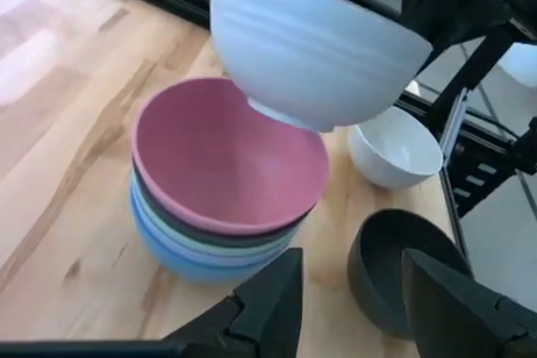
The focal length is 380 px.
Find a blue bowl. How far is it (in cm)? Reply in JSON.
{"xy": [203, 274], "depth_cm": 29.8}
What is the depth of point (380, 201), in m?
0.55
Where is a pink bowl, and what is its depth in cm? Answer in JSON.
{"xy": [235, 167], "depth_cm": 36.4}
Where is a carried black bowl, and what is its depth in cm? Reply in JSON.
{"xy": [394, 230], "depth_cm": 45.0}
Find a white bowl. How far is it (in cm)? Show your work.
Position in the image: (322, 62)
Edges: (212, 19), (399, 96)
Size in the image = √((399 - 212)² + (96 - 19)²) = 202 px
Physical size ≈ 11.8 cm
Distance = focal length · physical size / size in the image = 380 · 11.8 / 202 = 22.2 cm
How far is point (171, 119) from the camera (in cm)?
30.4
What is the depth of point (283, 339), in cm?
7.7
